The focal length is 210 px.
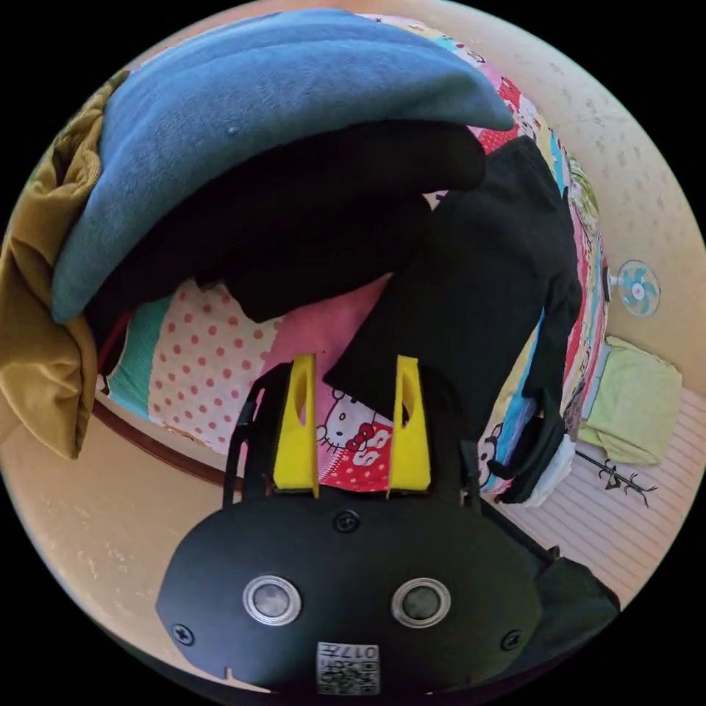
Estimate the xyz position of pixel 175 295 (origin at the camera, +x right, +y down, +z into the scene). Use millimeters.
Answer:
(-179, -65, 152)

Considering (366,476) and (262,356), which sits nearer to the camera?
(262,356)

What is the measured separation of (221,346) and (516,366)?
508mm

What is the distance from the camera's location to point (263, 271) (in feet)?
0.47

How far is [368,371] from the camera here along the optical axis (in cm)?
22.9

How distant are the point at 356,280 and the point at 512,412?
476 mm

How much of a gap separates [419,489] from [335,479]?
0.24 metres

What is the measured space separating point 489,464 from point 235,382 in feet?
1.75

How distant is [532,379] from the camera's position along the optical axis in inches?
15.49

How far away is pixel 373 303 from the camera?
0.736ft

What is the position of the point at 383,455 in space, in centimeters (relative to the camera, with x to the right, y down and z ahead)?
(4.0, 13.2, 26.9)

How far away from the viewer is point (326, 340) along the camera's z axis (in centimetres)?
21.4

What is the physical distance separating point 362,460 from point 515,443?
48.1 cm

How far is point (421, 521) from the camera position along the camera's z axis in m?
0.04

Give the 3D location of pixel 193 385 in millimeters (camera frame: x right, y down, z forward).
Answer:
(-170, 26, 178)

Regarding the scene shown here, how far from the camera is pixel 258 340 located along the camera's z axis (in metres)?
0.19

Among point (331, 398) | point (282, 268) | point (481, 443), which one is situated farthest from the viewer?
point (481, 443)

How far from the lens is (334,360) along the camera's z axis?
221mm

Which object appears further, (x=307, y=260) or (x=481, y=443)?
(x=481, y=443)

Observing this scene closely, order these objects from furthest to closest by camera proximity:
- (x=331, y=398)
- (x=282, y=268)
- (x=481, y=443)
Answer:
(x=481, y=443) > (x=331, y=398) > (x=282, y=268)

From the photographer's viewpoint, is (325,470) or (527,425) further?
(527,425)

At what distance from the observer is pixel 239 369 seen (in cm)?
19.1

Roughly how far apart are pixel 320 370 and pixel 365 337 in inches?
2.39
